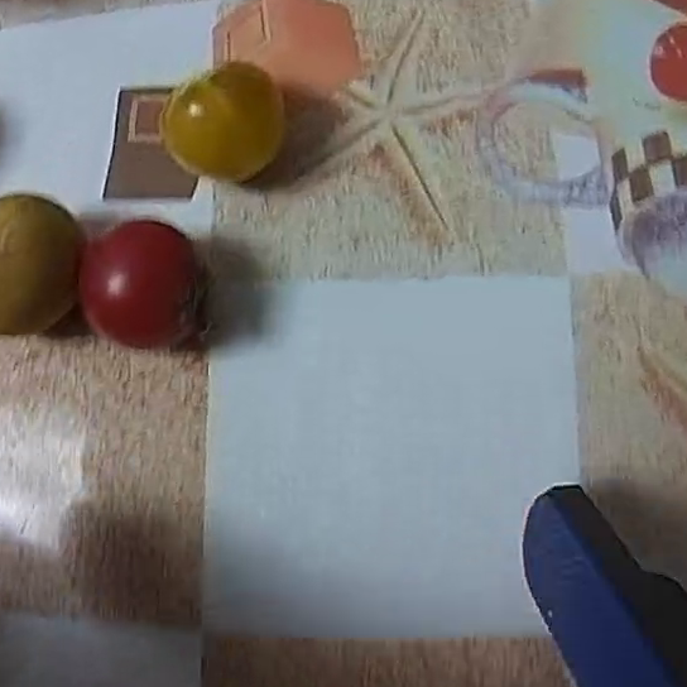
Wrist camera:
> Please say whether the yellow tomato at pixel <222, 121> is narrow enough for gripper fingers that open to 10 millimetres.
Nope.
> Must the yellow tomato at pixel <222, 121> go left or right to be in the horizontal centre of the picture?
right
